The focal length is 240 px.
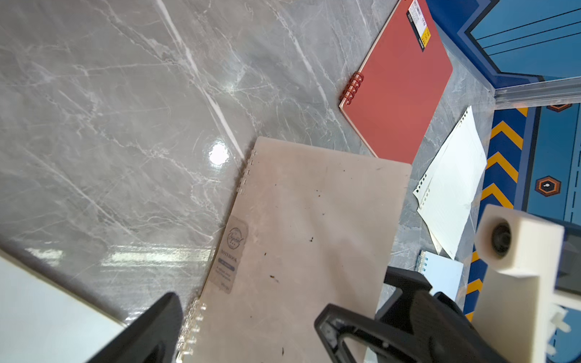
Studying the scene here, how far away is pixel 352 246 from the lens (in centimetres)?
17.1

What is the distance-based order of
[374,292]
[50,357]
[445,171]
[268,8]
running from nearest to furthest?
[374,292] < [50,357] < [268,8] < [445,171]

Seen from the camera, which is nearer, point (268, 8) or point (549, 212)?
point (268, 8)

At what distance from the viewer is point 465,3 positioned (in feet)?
1.294

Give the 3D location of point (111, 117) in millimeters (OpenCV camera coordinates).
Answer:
(-137, -47, 188)

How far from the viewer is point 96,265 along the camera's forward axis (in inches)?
7.70

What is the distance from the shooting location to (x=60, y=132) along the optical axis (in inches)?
6.87

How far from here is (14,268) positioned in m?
0.166

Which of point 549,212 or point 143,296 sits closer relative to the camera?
point 143,296

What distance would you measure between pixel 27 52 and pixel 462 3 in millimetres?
568

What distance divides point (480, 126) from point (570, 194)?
0.237 m

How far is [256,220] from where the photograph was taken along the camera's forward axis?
226mm

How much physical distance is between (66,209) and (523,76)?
2.853ft

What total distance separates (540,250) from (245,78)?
0.248 meters

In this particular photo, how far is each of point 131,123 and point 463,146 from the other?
0.600m

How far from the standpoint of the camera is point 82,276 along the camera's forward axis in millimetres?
192

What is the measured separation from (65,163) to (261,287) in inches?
6.63

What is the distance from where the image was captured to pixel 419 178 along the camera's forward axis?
17.26 inches

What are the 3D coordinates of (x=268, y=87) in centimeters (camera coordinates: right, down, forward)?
(-2.4, -9.4, 25.5)

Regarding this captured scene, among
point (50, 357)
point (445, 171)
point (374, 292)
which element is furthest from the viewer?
point (445, 171)

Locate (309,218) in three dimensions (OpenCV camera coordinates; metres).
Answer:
(0.016, 0.027, 0.195)

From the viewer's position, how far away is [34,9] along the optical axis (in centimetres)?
15.9

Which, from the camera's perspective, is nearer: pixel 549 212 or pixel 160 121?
pixel 160 121
